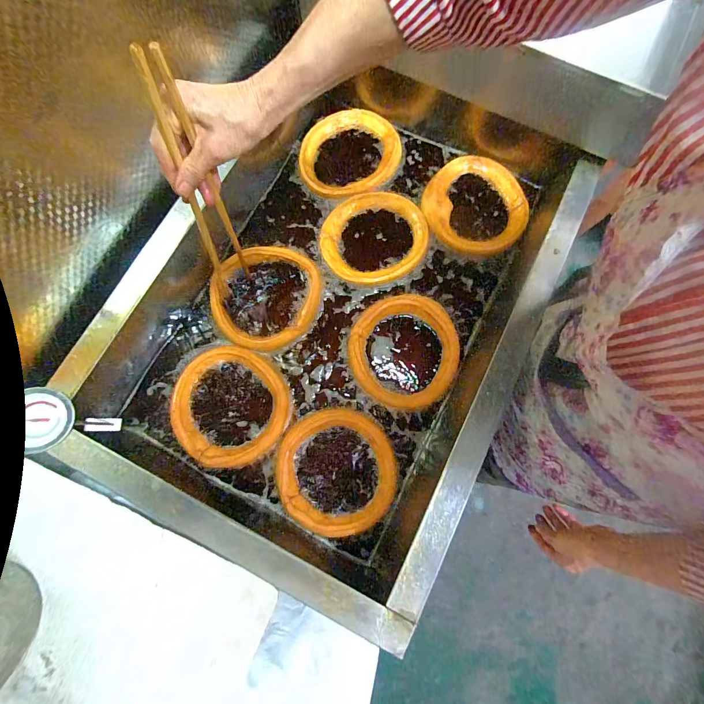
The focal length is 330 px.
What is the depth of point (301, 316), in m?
0.56
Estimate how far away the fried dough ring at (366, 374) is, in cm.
54.9
